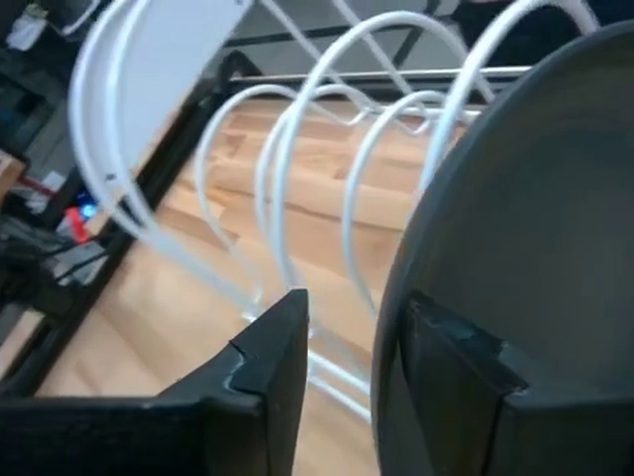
Measured from the camera, the spot at (328, 411) sits behind the spot at (275, 450) by 24.9 centimeters.
From the lens, the spot at (379, 380) is about 10.0 centimeters away.
The front-to-back separation from the spot at (97, 117) back to the spot at (31, 66) is 314.0 centimeters.
The distance from the camera to the spot at (131, 65) is 26.9 centimeters.
Measured from the camera, the spot at (260, 295) is 40.8 centimeters away.
